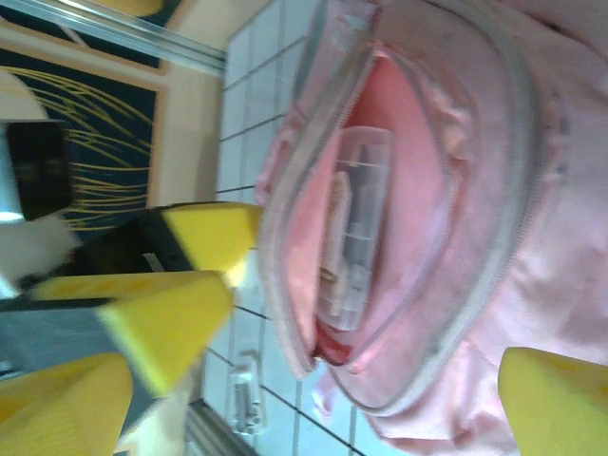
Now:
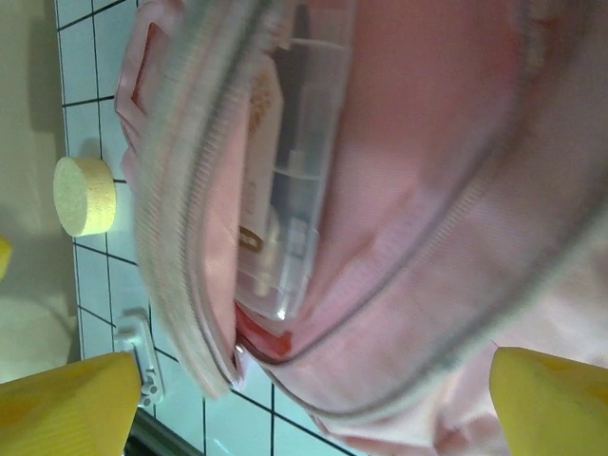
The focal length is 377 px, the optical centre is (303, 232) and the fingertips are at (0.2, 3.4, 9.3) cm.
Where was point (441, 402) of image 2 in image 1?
[453, 400]
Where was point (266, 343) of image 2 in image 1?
[336, 353]
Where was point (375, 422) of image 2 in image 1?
[406, 413]
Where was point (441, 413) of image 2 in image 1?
[454, 411]
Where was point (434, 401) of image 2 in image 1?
[447, 397]
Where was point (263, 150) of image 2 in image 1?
[338, 222]
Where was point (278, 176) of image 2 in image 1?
[347, 238]
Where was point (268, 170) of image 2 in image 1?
[341, 234]
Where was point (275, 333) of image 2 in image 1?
[342, 344]
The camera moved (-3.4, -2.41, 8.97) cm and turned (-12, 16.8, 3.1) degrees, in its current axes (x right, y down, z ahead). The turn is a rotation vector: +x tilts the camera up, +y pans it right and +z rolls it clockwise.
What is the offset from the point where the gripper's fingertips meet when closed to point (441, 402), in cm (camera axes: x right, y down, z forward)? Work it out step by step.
In image 1: (453, 400)
Lens distortion: small
With the camera's turn undone = (453, 400) rotated by (12, -16.8, -3.1) degrees = (335, 300)
Parallax in x = 335 − 441 = -106 px
Pixels from centre = 335 − 303 = 32 px
Depth = (focal length × move right − pixels from centre × move ahead) / parallax = (377 × (-3.4) − 32 × 8.97) / (-106) = (-1281.8 − 287.04) / (-106) = -1568.84 / (-106) = 14.8 cm
Right of the camera ≈ 5.5 cm
Down from the camera ≈ 6.8 cm
From the fingertips = (right, down, depth) − fingertips = (5.5, 6.8, 14.8) − (0.2, 3.4, 9.3) = (5.3, 3.4, 5.5) cm
Between the fingers? no
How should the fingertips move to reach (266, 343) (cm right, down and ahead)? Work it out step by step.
In image 1: (336, 353)
Lens distortion: small
With the camera's turn undone = (336, 353) rotated by (12, -16.8, -3.1) degrees = (229, 272)
Parallax in y = 272 − 343 = -71 px
Pixels from centre = 272 − 232 = 40 px
Depth = (focal length × move down − pixels from centre × move ahead) / parallax = (377 × (-2.41) − 40 × 8.97) / (-71) = (-908.57 − 358.8) / (-71) = -1267.37 / (-71) = 17.9 cm
Right of the camera = (x − centre x) × depth / focal length = (266 − 303) × 17.9 / 377 = -1.8 cm
Down from the camera = (y − centre y) × depth / focal length = (343 − 232) × 17.9 / 377 = 5.3 cm
From the fingertips = (right, down, depth) − fingertips = (-1.8, 5.3, 17.9) − (0.2, 3.4, 9.3) = (-2.0, 1.9, 8.6) cm
Between the fingers? no
